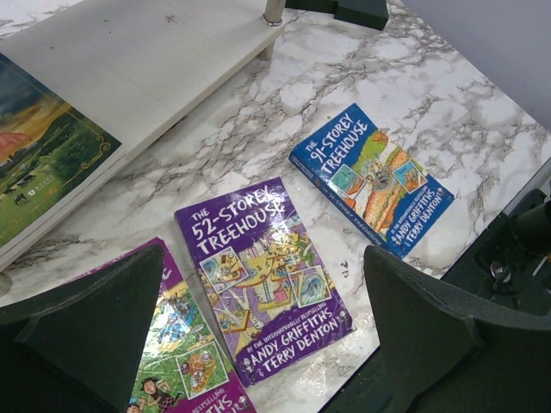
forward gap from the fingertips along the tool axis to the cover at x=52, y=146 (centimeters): 15.8
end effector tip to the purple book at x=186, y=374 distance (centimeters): 21.4
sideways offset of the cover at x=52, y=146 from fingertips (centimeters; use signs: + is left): 19.8
